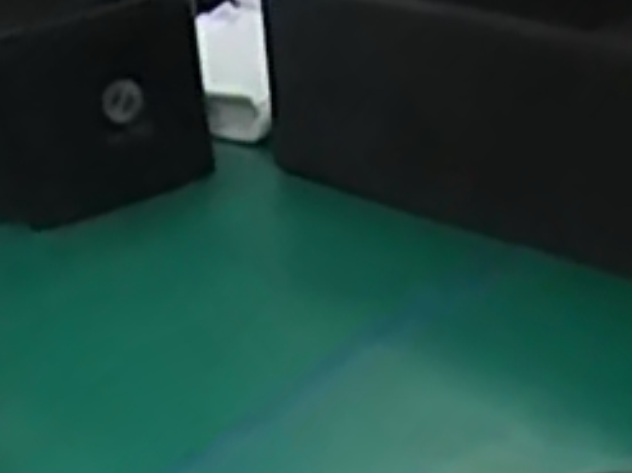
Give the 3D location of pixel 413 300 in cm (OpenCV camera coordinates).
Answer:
(4.8, 3.1, 71.6)

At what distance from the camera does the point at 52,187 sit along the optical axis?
83.3 cm

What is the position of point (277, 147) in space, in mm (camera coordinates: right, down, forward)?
(-22, -52, 875)

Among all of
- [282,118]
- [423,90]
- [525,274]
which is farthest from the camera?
[282,118]

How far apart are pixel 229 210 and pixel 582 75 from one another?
0.816ft

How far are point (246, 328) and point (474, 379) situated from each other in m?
0.146

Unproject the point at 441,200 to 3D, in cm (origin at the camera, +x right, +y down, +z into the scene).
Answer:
(6.9, -2.0, 81.2)

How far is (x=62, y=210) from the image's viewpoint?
0.839 m

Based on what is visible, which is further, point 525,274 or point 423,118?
point 423,118

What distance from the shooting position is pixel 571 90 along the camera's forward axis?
709mm

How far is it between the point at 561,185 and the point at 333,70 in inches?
5.86

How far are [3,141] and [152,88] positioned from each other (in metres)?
0.087

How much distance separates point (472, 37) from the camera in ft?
2.416

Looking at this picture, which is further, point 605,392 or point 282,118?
point 282,118

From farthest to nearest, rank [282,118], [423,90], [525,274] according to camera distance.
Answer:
[282,118] → [423,90] → [525,274]

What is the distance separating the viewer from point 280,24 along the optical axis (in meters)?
0.827

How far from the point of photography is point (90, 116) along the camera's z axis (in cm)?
83.1

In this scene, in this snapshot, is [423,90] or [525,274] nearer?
[525,274]

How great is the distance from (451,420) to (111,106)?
306 mm

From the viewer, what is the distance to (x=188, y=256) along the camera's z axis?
821 millimetres

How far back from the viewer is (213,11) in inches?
43.03

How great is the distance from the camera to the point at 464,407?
2.074 ft

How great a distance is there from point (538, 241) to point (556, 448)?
0.198 m
